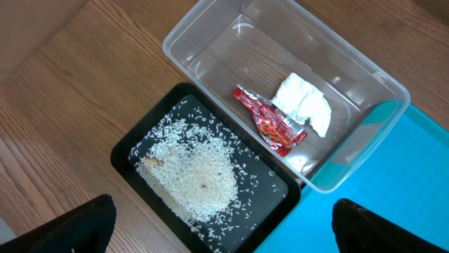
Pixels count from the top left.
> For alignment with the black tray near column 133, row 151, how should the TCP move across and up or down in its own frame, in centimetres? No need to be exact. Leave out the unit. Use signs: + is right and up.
[-17, -15]
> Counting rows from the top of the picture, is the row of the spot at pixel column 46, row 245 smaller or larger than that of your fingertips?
larger
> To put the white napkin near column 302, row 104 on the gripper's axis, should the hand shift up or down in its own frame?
down
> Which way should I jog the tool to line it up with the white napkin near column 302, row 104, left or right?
right
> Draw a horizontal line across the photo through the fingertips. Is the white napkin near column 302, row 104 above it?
yes
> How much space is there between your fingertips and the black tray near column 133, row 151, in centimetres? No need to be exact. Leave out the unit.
36
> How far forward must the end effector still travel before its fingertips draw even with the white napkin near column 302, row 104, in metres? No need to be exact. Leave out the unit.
0.28
